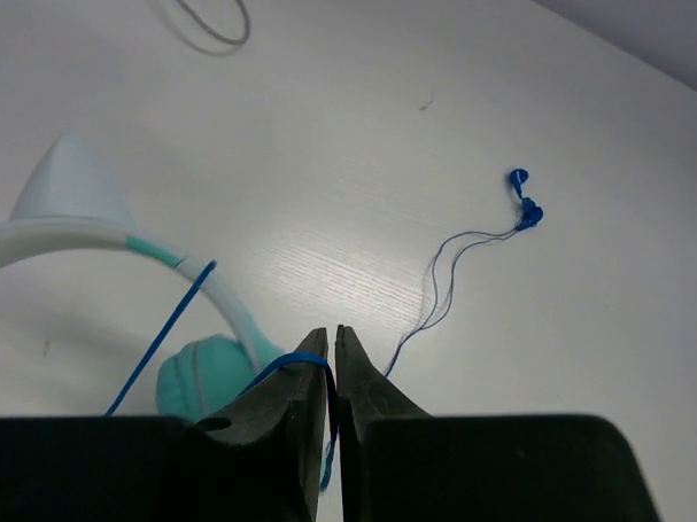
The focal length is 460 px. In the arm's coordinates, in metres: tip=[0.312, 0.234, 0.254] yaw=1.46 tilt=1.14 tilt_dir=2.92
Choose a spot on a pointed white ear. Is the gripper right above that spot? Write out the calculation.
Pointed white ear: pixel (68, 184)
Where the gripper would land: (272, 372)
Offset right in the picture ≈ -0.103 m
Offset up in the picture ≈ 0.067 m
Picture right, in the arm's axes = (cos(yaw), sin(yaw)) = (cos(1.46), sin(1.46)) = (0.111, 0.994)
Picture up, in the arm's axes = (-sin(yaw), cos(yaw)) = (-0.994, 0.111)
Move = offset right × picture right + offset up × picture up = -0.103 × (0.111, 0.994) + 0.067 × (-0.994, 0.111) = (-0.078, -0.095) m
Goal = tip + move = (0.312, 0.234) + (-0.078, -0.095) = (0.234, 0.139) m
Length of the move = √((-0.078)² + (-0.095)²) = 0.123 m
Lined up (within 0.02 m)? 0.123 ≥ 0.02, so no
